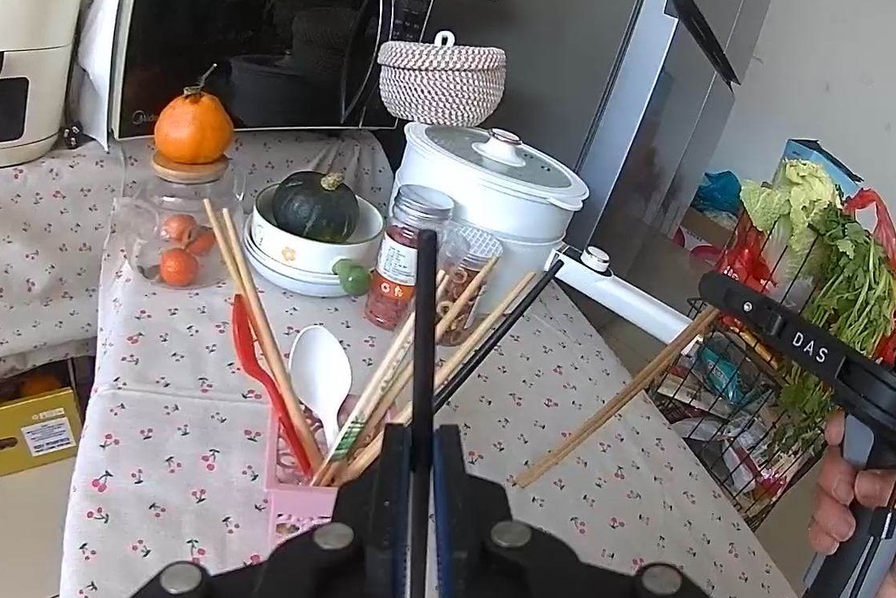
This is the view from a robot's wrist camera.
If the image were spun a whole turn in its own plane, would the squash at 314,204 lie to the right or left of the orange at 178,265?
=> Right
To stack the white spoon at 319,366 on top of the orange at 178,265, which way across the picture must the white spoon at 319,366 be moved, right or left?
=> Left
Compared with the white spoon at 319,366, does the orange at 178,265 need the focus ring turned more toward infinity?
=> Yes
